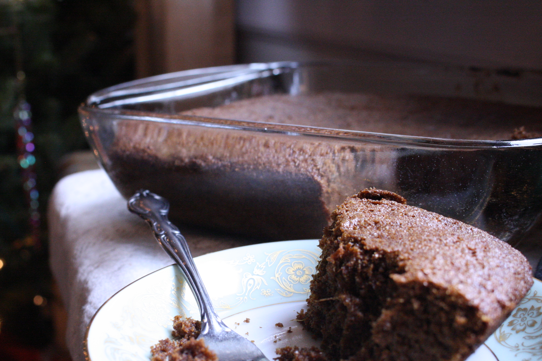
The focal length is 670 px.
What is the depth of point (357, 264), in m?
0.25
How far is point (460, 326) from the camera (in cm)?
21.1
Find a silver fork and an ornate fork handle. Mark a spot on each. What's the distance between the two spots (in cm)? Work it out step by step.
Silver fork: at (212, 329), depth ≈ 26.5 cm
Ornate fork handle: at (175, 251), depth ≈ 30.4 cm
Gap across the image ≈ 3.4 cm
Depth gap = 30.4 - 26.5 = 3.9 cm
Total distance = sqrt(gap across the image^2 + depth gap^2) = sqrt(3.4^2 + 3.9^2) = 5.2 cm
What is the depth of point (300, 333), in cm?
27.8
